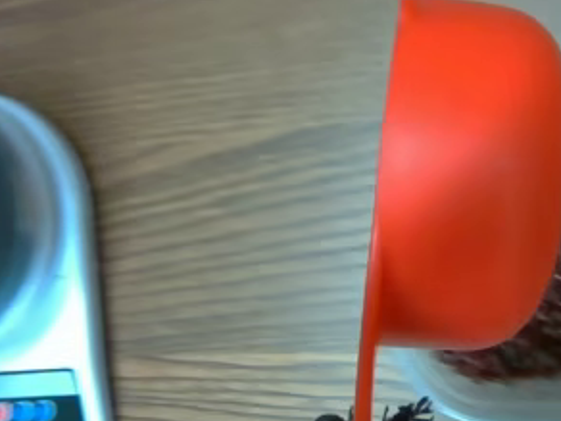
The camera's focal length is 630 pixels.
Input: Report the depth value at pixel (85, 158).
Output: about 38.3 centimetres
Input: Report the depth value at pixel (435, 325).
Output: about 9.8 centimetres
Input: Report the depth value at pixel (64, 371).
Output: about 35.9 centimetres
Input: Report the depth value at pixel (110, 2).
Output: about 38.0 centimetres
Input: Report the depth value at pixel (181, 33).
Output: about 36.2 centimetres
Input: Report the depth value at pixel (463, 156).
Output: about 9.0 centimetres
